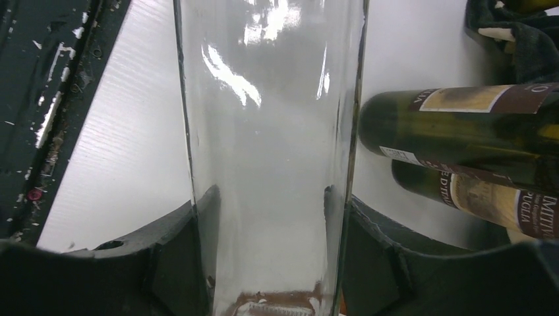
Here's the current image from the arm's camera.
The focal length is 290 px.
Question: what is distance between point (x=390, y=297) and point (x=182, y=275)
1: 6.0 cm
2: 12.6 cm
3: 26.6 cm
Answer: 1

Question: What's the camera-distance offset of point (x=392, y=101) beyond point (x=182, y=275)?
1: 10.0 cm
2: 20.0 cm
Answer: 2

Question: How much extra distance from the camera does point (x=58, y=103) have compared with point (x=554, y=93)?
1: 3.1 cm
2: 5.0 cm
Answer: 2

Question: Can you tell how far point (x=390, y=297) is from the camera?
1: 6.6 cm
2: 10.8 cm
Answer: 1

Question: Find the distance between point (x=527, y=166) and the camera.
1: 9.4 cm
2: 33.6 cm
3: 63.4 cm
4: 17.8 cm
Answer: 4

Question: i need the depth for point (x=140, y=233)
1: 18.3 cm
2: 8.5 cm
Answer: 2

